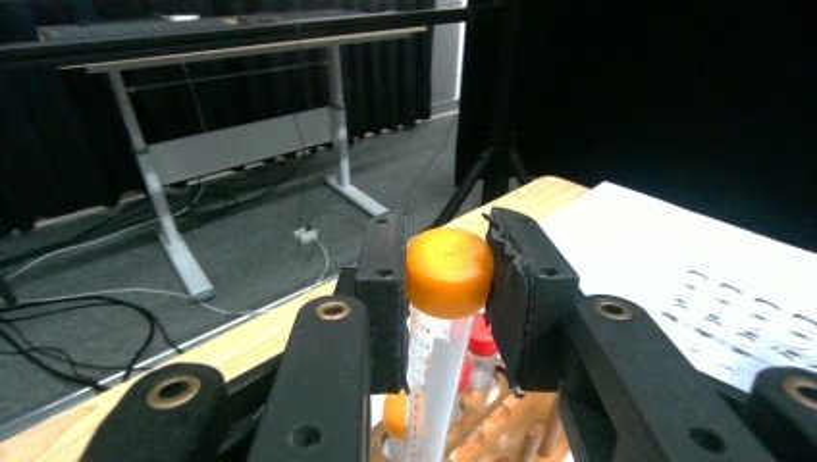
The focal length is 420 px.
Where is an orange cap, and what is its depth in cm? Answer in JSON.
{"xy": [449, 258], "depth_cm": 9.0}
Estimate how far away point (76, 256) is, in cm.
150.9
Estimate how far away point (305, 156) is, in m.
2.243
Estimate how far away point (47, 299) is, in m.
1.310
